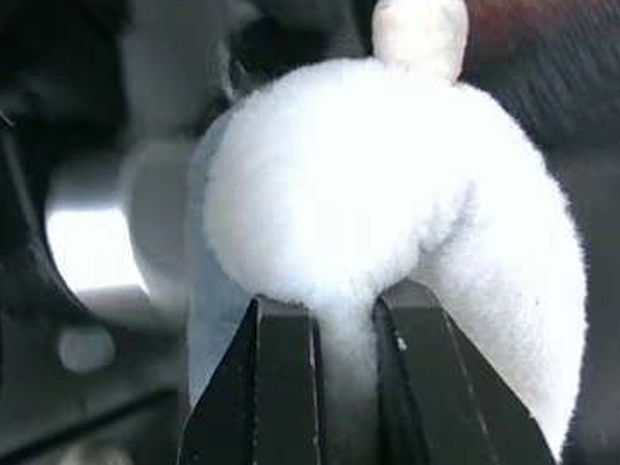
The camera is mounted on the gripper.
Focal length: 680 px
Does pixel (x=612, y=121) lie beyond 520 millimeters of the camera?
Answer: no
Measure how far pixel (x=562, y=92) and pixel (x=231, y=396) are from each other.
Answer: ~171 millimeters
Distance of pixel (x=612, y=121) relative to pixel (x=2, y=223)?
Answer: ~249 millimeters
Is pixel (x=231, y=396) set back farther from the camera than pixel (x=123, y=181)?
Answer: no
Estimate the distance between the camera and pixel (x=2, y=223).
Answer: ~299 millimeters
Ranking pixel (x=140, y=290) and pixel (x=562, y=92) by distance from the camera, which comes out farther?
Answer: pixel (x=140, y=290)
